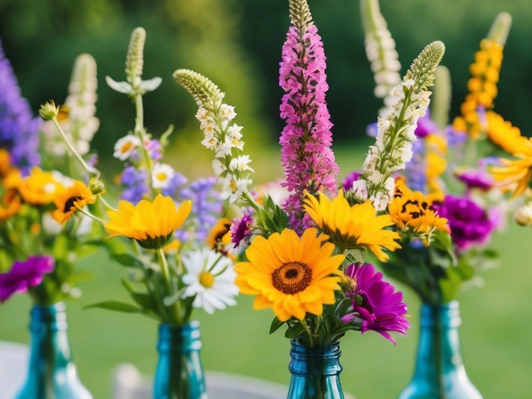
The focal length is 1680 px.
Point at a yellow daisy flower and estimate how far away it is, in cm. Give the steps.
Pixel: (290, 273)
Opposite edges: (236, 273), (341, 275)
Size in pixels = sqrt((341 - 236)^2 + (275 - 273)^2) = 105 px
Physical size ≈ 7.0 cm
Distance = focal length * physical size / size in pixels = 1680 * 7.0 / 105 = 112.0 cm
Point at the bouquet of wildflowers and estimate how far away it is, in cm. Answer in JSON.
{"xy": [311, 240], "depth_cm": 112.7}
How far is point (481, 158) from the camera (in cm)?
152.1
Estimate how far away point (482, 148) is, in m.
1.55
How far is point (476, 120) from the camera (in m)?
1.52
